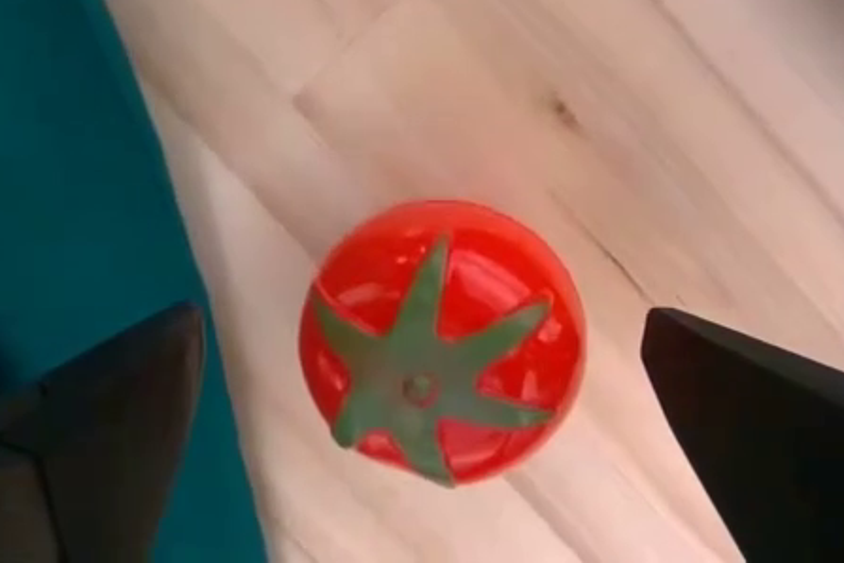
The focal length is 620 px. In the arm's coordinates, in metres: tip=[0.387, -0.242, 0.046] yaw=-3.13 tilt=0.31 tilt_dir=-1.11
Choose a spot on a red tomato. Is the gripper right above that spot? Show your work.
Red tomato: pixel (444, 316)
Spot straight below the gripper: (420, 334)
Gap right in the image ≈ 0.004 m
Gap up in the image ≈ 0.005 m
Image right, in the arm's axes = (cos(yaw), sin(yaw)) = (cos(-3.13), sin(-3.13)) = (-1.000, -0.012)
Image up, in the arm's axes = (-sin(yaw), cos(yaw)) = (0.012, -1.000)
Move = gap right × image right + gap up × image up = 0.004 × (-1.000, -0.012) + 0.005 × (0.012, -1.000) = (-0.004, -0.005) m
New position = tip + move = (0.387, -0.242) + (-0.004, -0.005) = (0.383, -0.247) m
Distance to move = √((-0.004)² + (-0.005)²) = 0.006 m
Lined up (within 0.02 m)? 0.006 < 0.02, so yes
